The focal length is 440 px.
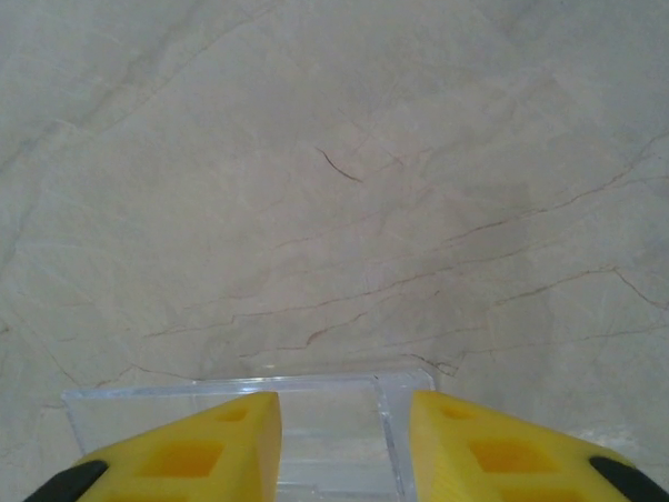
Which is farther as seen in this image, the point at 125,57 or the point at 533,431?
the point at 125,57

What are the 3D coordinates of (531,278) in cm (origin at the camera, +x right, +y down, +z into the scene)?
(6.7, 0.9, 14.8)

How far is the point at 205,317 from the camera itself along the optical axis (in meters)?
0.19

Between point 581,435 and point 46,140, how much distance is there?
0.854ft

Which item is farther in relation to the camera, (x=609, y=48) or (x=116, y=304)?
(x=116, y=304)

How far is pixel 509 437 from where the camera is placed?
2.74 inches

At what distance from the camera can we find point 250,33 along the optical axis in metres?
0.17

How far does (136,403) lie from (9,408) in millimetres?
87

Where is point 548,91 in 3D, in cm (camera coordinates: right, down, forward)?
(7.0, -5.2, 14.1)

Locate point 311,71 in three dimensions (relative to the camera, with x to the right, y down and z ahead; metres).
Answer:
(-0.009, -0.068, 0.166)

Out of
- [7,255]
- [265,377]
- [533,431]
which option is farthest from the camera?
[7,255]

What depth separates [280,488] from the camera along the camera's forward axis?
0.611 feet

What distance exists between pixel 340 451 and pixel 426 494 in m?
0.10

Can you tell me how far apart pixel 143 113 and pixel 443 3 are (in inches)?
5.16

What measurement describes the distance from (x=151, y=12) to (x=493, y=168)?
0.16 meters

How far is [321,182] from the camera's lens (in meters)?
0.17

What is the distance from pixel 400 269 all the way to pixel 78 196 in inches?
6.16

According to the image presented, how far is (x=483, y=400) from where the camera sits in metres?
0.16

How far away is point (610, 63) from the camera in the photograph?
135mm

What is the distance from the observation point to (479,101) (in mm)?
148

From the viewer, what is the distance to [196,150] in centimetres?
18.4

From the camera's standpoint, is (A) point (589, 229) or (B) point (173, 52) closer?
(A) point (589, 229)

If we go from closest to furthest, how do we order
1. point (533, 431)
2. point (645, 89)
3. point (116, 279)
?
point (533, 431) < point (645, 89) < point (116, 279)
